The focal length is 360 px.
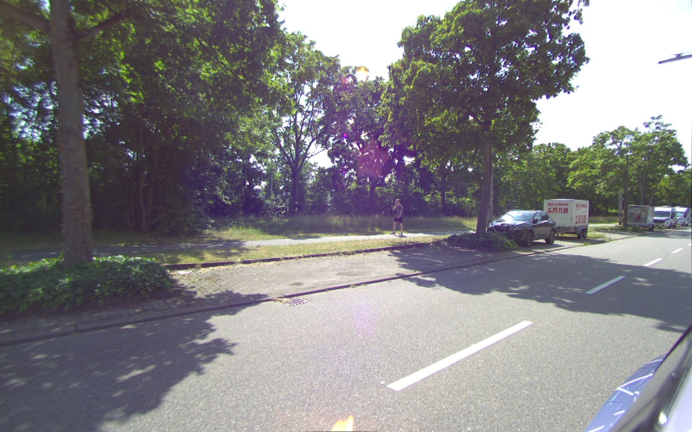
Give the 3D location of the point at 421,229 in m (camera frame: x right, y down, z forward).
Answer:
(4.86, 1.04, 21.82)

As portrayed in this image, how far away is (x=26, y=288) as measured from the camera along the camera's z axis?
491cm

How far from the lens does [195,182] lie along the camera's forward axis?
16038 mm

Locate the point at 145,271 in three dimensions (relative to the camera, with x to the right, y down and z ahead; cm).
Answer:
(-326, 96, 597)

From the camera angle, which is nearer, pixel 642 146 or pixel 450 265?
pixel 450 265

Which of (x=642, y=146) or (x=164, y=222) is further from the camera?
(x=642, y=146)

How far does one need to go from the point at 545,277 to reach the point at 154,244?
11180 mm

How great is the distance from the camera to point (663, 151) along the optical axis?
3135cm

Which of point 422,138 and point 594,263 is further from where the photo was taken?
point 422,138

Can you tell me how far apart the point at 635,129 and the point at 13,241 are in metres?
49.8

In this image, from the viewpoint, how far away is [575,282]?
798 cm

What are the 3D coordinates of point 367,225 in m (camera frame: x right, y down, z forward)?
(1.53, 0.73, 20.65)

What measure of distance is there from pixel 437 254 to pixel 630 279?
5.13m

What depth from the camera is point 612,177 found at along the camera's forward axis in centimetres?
3313

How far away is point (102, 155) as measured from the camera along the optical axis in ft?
32.7

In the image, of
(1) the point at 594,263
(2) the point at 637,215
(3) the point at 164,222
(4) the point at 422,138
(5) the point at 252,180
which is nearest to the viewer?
(1) the point at 594,263

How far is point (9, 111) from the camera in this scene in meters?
9.85

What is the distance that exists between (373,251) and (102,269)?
26.4ft

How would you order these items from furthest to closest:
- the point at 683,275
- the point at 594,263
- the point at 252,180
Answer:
the point at 252,180 > the point at 594,263 > the point at 683,275

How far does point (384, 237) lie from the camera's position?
1657 centimetres

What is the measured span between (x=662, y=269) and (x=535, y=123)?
6.77 metres

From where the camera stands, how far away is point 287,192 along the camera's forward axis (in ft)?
122

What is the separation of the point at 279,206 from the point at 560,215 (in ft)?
63.5
